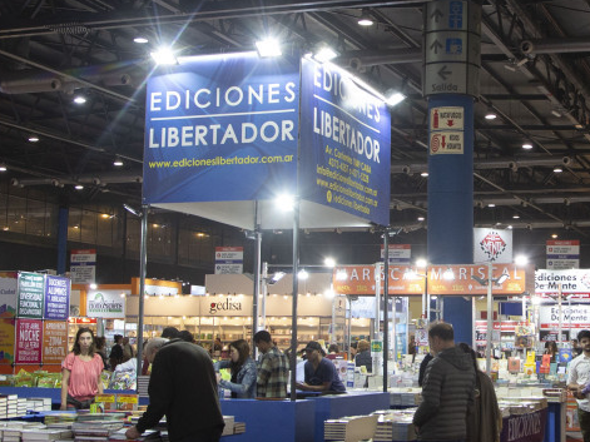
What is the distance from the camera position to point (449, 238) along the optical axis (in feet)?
38.3

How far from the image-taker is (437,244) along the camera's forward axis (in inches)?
462

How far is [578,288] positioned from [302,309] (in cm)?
587

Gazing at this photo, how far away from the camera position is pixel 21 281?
1943cm

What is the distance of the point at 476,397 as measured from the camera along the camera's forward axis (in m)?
7.31

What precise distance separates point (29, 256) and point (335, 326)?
13.9m

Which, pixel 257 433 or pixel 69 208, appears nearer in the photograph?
pixel 257 433

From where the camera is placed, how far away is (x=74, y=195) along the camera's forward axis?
107 feet

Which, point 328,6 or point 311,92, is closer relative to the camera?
point 311,92

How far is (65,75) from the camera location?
54.1ft

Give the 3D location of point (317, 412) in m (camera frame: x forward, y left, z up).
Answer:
(9.08, -0.22, -1.71)

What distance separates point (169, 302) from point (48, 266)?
1044cm

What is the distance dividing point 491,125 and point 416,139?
6.65 ft

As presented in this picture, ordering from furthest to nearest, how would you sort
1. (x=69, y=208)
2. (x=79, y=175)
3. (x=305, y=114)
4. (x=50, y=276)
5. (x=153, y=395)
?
(x=69, y=208)
(x=79, y=175)
(x=50, y=276)
(x=305, y=114)
(x=153, y=395)

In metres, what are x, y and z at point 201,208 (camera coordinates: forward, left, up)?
(9.24, 0.82, 0.12)

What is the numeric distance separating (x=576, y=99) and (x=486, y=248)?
193 inches

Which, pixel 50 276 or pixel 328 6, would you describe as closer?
pixel 328 6

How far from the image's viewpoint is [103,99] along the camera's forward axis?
21660 mm

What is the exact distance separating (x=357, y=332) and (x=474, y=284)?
40.7 feet

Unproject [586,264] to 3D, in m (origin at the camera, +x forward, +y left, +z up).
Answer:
(39.44, -11.77, -1.79)

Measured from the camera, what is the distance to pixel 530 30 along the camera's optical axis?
48.5ft

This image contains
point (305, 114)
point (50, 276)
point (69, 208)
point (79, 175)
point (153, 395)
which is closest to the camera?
point (153, 395)

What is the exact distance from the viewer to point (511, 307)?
26.2 m
